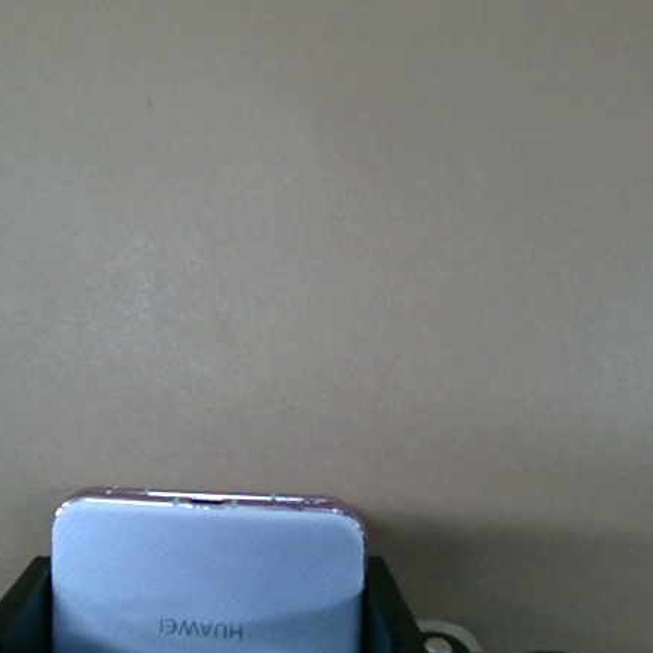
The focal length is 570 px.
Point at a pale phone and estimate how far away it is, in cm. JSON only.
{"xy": [198, 599], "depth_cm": 13.0}
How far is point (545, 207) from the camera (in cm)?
16.1
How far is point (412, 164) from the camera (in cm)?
16.4
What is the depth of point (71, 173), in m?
0.169
